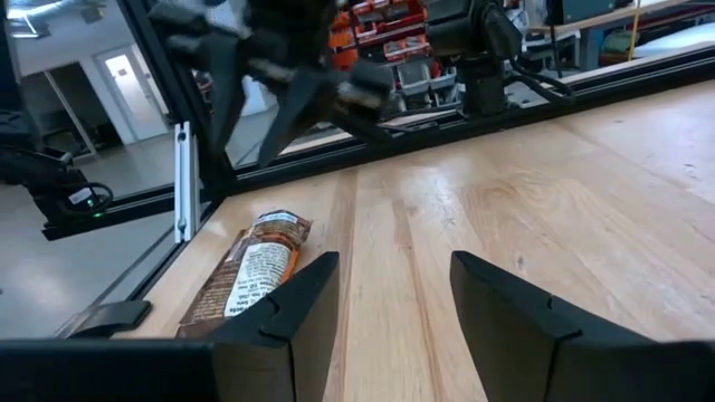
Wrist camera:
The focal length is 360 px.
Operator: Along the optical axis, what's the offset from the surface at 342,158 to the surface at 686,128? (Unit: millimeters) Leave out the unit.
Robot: -143
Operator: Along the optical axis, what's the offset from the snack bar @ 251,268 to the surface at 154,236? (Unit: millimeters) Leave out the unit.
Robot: 171
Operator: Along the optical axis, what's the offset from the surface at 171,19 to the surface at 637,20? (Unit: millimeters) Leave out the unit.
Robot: 1399
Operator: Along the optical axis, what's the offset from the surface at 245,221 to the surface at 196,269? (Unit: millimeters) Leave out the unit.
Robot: -71
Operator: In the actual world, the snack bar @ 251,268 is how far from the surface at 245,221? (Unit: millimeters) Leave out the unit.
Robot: 149
